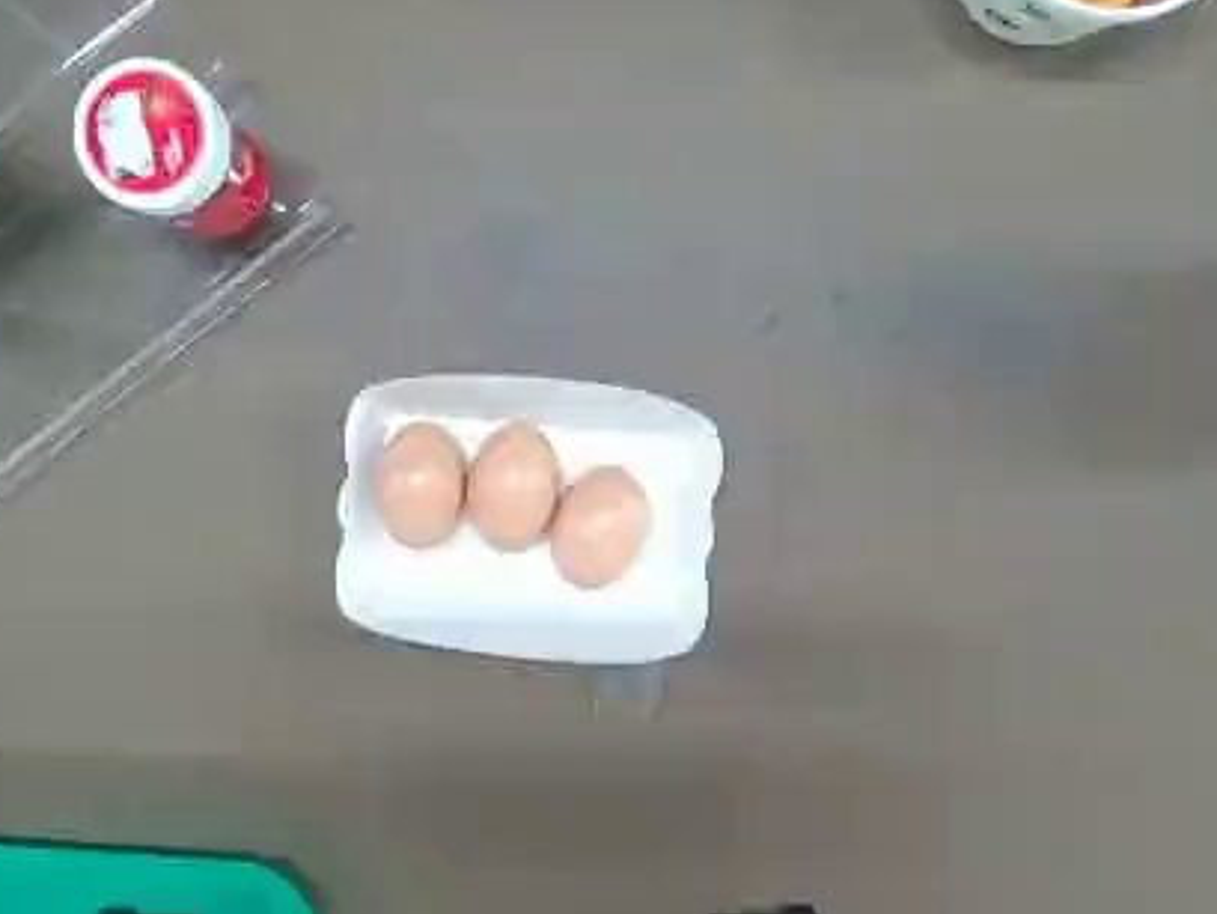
The width of the egg box at (456, 593) is 7.0in.
The depth of the egg box at (456, 593) is 21.5in.
